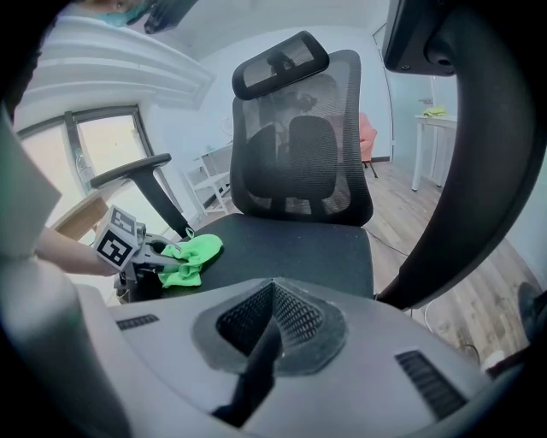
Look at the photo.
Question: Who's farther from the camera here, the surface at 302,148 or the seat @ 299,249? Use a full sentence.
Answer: When the surface at 302,148 and the seat @ 299,249 are compared by camera distance, the farther is the surface at 302,148.

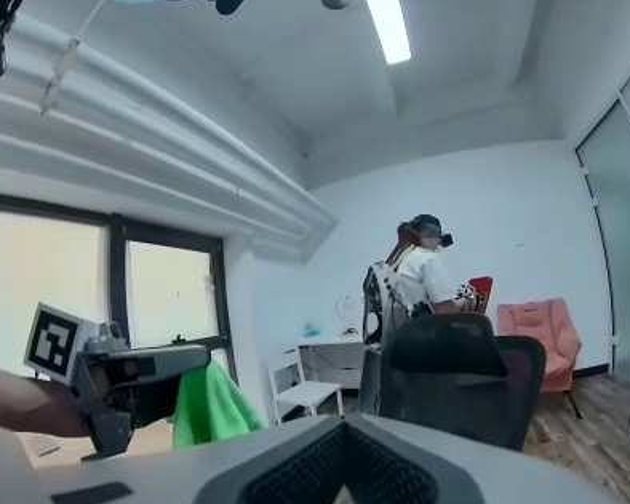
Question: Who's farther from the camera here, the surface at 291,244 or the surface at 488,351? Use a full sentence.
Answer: When the surface at 291,244 and the surface at 488,351 are compared by camera distance, the farther is the surface at 291,244.

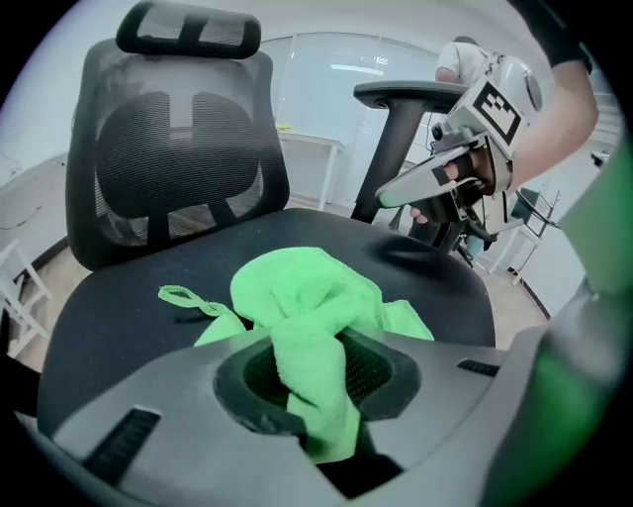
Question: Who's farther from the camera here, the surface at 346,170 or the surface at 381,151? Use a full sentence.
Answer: When the surface at 346,170 and the surface at 381,151 are compared by camera distance, the farther is the surface at 346,170.

